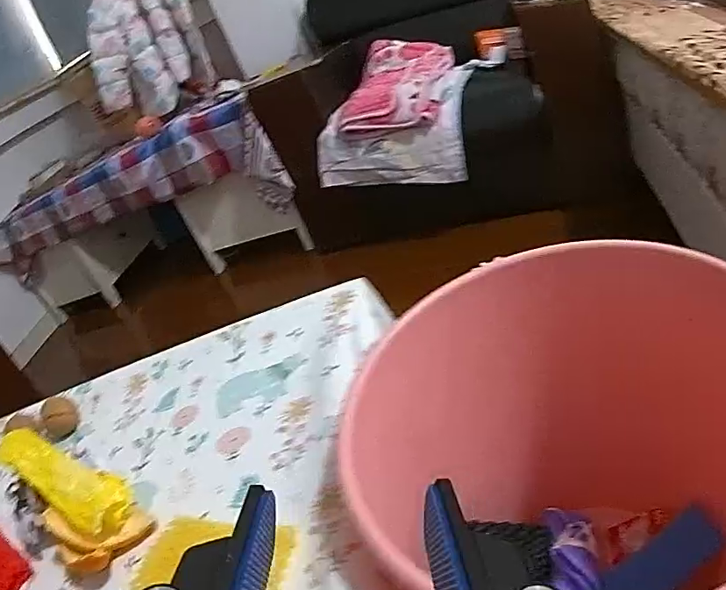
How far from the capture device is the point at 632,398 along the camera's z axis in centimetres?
30.8

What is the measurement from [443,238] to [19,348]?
5.658 feet

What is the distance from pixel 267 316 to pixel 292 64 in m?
1.43

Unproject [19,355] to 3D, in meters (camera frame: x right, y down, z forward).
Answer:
(-1.410, 0.211, 1.894)

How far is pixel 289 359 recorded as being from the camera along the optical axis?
359 mm

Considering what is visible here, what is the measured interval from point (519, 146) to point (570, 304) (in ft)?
3.50

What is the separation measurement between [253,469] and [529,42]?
1.17 m

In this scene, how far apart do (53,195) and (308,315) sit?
1.73 meters

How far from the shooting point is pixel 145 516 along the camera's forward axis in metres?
0.28

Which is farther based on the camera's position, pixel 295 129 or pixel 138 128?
pixel 138 128

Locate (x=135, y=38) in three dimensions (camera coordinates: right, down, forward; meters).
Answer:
(-0.743, -0.882, 1.552)

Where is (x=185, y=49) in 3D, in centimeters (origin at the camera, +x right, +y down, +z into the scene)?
(-61.0, -88.1, 169.7)

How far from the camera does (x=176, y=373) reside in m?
0.39

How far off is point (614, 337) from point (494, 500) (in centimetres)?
14.2

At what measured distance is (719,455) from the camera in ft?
0.86

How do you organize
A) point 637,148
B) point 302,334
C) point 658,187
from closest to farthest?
1. point 302,334
2. point 658,187
3. point 637,148

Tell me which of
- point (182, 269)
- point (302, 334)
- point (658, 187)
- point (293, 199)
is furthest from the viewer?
point (182, 269)

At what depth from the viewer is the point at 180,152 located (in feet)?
4.95

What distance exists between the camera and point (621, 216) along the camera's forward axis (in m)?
1.22

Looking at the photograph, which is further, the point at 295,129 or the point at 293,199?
the point at 293,199

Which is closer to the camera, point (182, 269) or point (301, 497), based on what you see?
point (301, 497)

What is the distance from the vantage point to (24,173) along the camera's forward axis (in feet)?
6.62

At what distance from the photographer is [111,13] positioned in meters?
1.49
